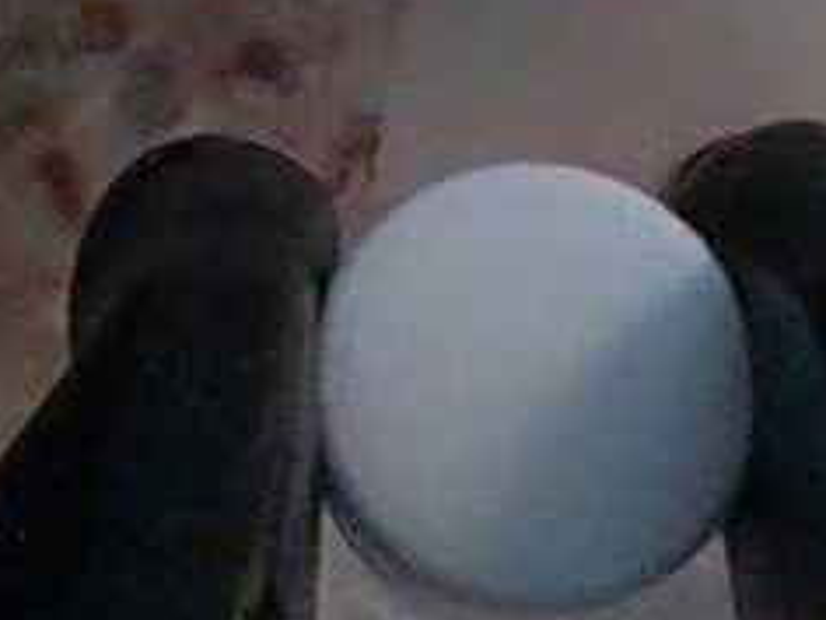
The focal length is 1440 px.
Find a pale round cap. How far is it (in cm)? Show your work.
Pixel: (537, 373)
Edge pixels: (537, 166), (537, 604)
Span in pixels = 604 − 166 = 438 px
Actual span ≈ 2.5 cm
Depth = focal length × actual span ÷ span in pixels = 1440 × 2.5 ÷ 438 = 8.2 cm
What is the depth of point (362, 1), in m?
0.648
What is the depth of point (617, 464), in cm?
8.1
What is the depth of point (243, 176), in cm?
9.0
